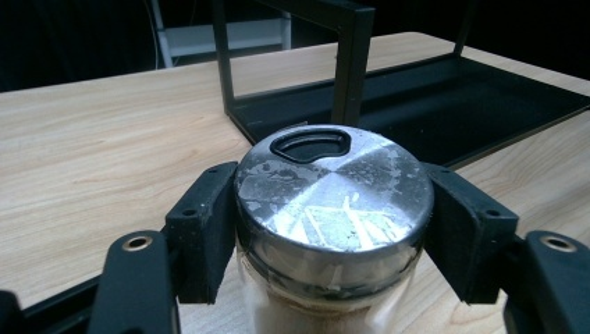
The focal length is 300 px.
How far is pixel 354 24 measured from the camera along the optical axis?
10.9 centimetres

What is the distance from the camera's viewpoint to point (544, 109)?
313 millimetres

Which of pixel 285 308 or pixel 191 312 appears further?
pixel 191 312

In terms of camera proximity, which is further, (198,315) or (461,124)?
(461,124)

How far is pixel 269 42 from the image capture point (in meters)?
2.06

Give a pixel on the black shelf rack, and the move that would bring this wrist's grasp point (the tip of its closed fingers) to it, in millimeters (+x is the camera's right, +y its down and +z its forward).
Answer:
[418,105], offset (119, -73, 200)

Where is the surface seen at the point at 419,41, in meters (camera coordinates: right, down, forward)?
(0.239, -0.243, 0.576)

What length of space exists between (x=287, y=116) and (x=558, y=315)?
0.24m

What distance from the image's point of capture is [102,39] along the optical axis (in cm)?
173.4

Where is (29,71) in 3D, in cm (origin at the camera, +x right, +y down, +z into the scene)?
(-144.7, -52.6, 164.2)

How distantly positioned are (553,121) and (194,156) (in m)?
0.34

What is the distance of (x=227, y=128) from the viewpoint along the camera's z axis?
0.880 ft

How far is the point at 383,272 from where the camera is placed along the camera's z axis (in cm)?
6.6

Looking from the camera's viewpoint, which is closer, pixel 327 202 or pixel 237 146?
pixel 327 202

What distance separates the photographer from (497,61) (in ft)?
1.58

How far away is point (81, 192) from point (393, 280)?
0.21 meters

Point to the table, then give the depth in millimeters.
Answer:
[105, 160], 225 millimeters

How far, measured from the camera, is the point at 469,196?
0.07m

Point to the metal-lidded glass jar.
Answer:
(334, 202)

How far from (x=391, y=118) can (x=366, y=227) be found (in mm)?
237
